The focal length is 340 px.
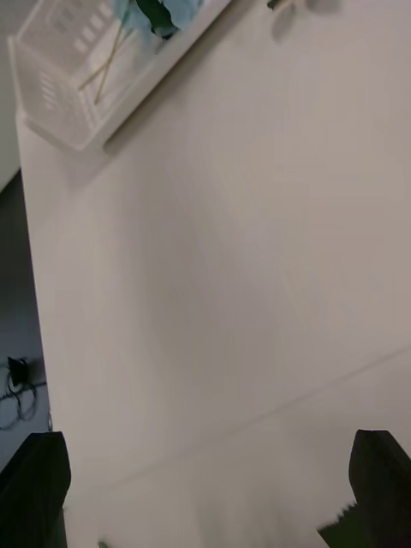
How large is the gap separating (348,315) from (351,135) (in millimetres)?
160

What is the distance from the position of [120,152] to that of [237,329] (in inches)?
13.38

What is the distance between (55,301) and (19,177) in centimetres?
242.7

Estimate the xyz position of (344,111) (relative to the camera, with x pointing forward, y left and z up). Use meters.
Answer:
(0.306, -0.132, 0.150)

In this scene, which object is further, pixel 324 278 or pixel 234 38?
pixel 234 38

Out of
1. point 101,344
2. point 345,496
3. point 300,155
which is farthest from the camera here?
point 101,344

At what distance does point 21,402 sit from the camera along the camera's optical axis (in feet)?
6.018

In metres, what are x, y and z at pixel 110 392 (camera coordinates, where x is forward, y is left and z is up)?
(0.404, 0.110, -0.142)

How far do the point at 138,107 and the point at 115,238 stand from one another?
0.208 m

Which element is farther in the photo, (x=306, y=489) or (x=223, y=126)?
(x=223, y=126)

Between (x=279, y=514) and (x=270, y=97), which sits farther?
(x=270, y=97)

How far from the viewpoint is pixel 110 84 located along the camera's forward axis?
55.7 centimetres

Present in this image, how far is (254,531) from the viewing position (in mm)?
270

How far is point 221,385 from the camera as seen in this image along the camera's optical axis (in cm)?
31.7

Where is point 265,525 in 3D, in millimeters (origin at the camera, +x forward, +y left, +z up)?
(266, -52, -200)

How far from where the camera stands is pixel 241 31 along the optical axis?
0.411 m

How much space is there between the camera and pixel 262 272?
319 mm

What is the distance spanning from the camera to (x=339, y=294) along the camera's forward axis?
10.73 inches

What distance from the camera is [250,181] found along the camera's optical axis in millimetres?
351

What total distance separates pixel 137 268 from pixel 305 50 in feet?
1.001

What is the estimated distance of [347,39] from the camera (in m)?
0.321

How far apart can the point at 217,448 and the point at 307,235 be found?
0.210m

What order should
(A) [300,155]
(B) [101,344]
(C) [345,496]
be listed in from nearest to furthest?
1. (C) [345,496]
2. (A) [300,155]
3. (B) [101,344]
